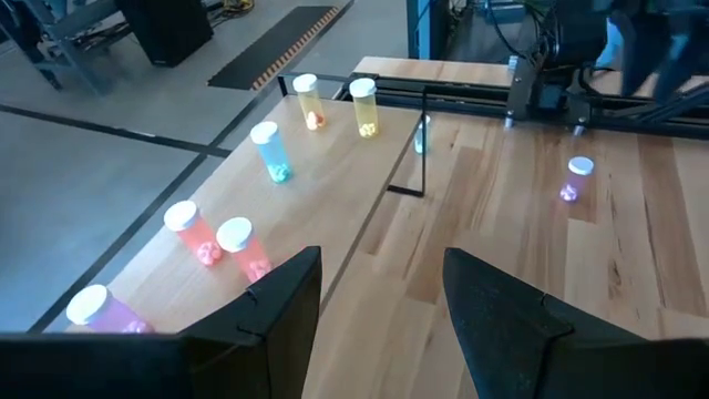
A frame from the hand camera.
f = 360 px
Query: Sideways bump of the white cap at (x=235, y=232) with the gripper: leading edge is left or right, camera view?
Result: Left.
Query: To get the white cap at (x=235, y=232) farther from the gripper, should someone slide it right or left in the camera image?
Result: Left.
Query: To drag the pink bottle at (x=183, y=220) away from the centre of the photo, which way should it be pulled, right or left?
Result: Left.
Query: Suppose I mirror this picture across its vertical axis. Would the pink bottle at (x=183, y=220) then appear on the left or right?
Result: Right.
